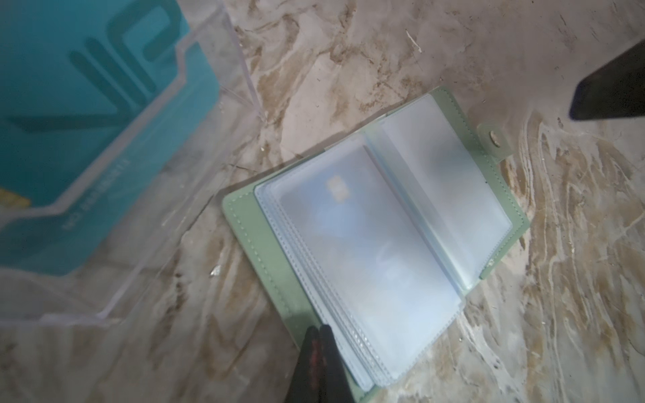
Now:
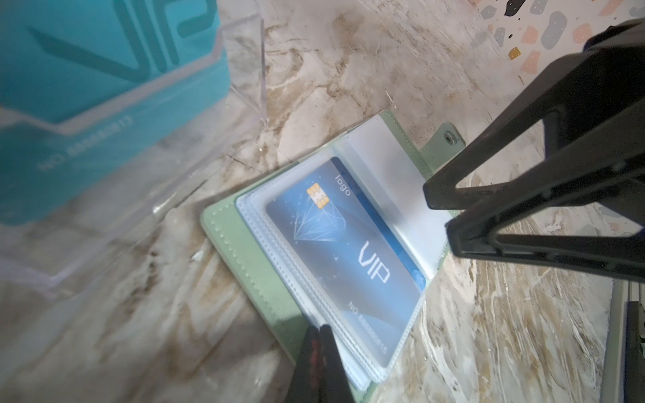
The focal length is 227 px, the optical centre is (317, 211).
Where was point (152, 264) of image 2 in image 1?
[178, 284]
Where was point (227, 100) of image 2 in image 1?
[221, 105]
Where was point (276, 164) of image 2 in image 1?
[280, 162]
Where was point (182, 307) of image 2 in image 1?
[210, 318]
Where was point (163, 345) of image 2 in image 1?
[199, 352]
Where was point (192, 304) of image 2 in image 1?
[218, 315]
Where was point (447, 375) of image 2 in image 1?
[487, 354]
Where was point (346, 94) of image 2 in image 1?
[355, 53]
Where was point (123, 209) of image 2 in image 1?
[145, 240]
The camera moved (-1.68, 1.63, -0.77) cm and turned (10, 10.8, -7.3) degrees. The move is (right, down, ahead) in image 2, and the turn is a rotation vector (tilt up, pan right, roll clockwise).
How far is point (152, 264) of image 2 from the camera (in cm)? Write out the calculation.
Same point in image 1: (178, 284)
Lens distortion: small
Without the rotation = (178, 284) rotated by (-10, -10.8, 7.3) degrees = (82, 321)
Parallax in x = 82 - 152 = -70 px
Pixels from centre = 82 - 317 = -235 px
Depth = (focal length * move right - pixels from centre * move ahead) / parallax = (227 * (-1.68) - (-235) * (-0.77)) / (-70) = (-381.36 - 180.95) / (-70) = -562.31 / (-70) = 8.0 cm
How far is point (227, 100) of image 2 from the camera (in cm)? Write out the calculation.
Same point in image 1: (221, 105)
Lens distortion: small, but non-square pixels can throw off triangulation
Depth by eye ≈ 11.7 cm
